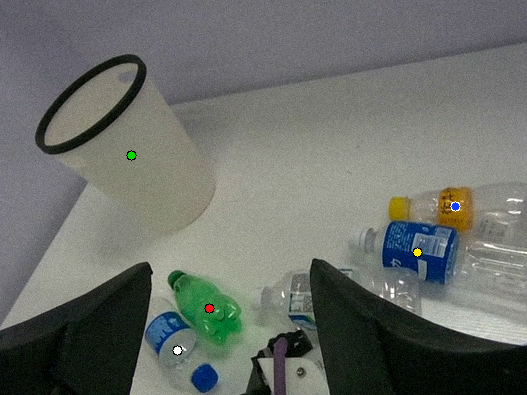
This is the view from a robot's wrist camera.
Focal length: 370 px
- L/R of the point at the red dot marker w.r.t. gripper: Left.
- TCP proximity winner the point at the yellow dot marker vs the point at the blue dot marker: The point at the yellow dot marker.
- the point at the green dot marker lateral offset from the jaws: Left by 14.7 centimeters.
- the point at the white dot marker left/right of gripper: Left.
